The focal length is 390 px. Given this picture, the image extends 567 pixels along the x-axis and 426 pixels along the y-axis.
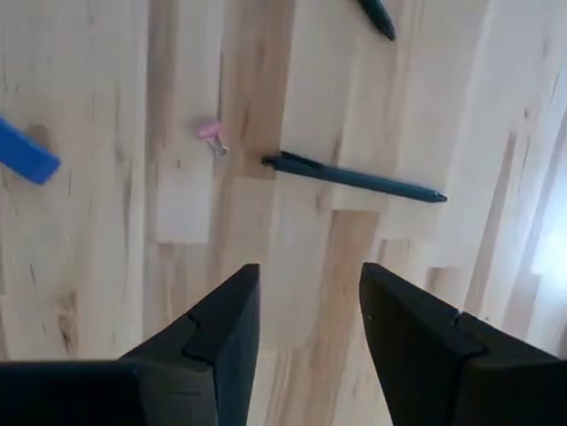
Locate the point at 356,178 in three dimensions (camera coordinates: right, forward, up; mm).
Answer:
(52, 281, 25)

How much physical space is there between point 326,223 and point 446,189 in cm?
9.8

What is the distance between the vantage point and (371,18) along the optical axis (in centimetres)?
25.4

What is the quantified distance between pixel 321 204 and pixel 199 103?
0.11m

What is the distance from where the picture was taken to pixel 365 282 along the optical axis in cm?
10.3

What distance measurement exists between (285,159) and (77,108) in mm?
134

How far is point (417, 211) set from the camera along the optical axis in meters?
0.30

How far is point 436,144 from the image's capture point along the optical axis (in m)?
0.29

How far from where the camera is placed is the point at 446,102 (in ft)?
0.92

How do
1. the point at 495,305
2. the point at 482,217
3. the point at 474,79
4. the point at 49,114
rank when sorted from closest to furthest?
the point at 49,114, the point at 474,79, the point at 482,217, the point at 495,305

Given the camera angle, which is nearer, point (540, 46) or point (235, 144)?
point (235, 144)

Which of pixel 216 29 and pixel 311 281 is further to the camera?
pixel 311 281

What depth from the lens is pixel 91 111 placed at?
9.33 inches

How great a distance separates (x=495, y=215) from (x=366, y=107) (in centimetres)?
14.6

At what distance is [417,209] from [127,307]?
228 millimetres

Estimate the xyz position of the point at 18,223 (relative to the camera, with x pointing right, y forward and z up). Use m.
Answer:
(-0.170, 0.247, -0.007)

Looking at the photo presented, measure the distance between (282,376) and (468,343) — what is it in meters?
0.28

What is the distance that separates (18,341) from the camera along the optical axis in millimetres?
269

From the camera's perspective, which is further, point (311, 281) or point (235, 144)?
point (311, 281)

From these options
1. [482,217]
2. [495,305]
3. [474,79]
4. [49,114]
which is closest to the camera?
[49,114]

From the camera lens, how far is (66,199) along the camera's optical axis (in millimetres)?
249

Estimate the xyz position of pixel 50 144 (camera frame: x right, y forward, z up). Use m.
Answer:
(-0.144, 0.238, 0.042)

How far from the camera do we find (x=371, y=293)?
9.6 cm
